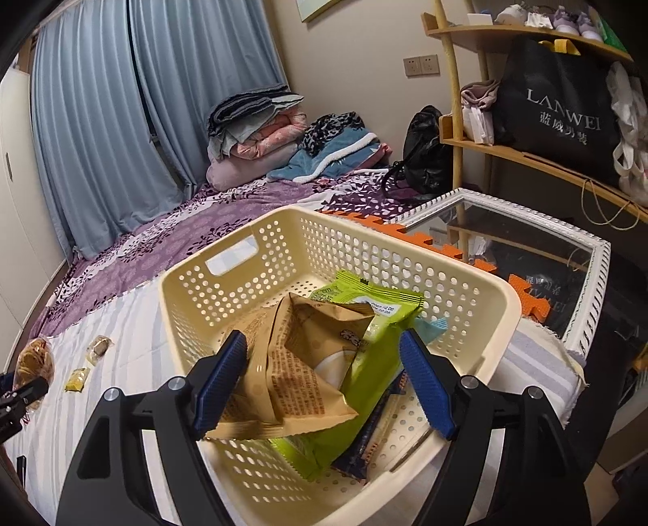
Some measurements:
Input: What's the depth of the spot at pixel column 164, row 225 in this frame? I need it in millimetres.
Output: approximately 1115mm
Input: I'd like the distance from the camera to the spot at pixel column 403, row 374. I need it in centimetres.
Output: approximately 18.5cm
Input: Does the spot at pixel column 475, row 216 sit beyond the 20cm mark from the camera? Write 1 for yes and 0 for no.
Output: 1
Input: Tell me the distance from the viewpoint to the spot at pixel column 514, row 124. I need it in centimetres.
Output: approximately 37.9cm
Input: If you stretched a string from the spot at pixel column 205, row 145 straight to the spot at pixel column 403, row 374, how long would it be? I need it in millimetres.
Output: approximately 1753mm
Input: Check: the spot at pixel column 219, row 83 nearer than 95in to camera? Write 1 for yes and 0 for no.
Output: 1
